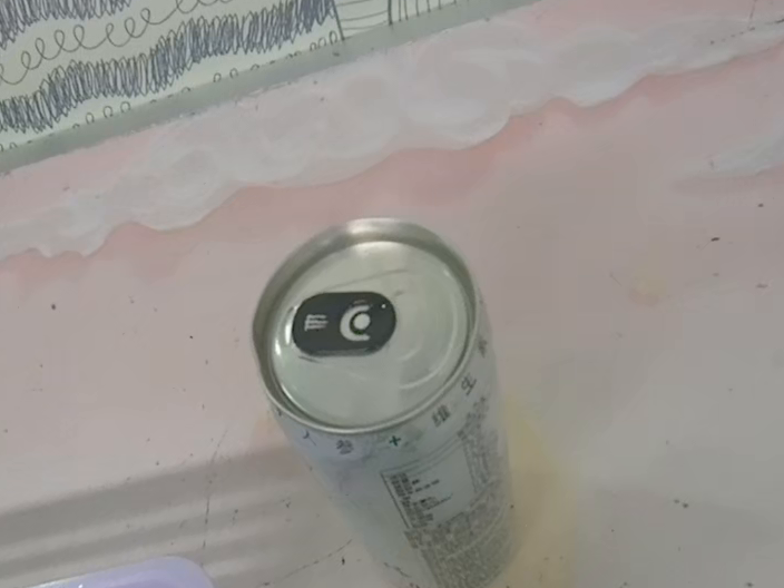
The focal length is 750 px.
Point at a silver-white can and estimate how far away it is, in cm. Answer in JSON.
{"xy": [368, 315], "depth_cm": 17.6}
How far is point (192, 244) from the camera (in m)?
0.41
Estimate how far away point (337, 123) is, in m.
0.41
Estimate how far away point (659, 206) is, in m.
0.34
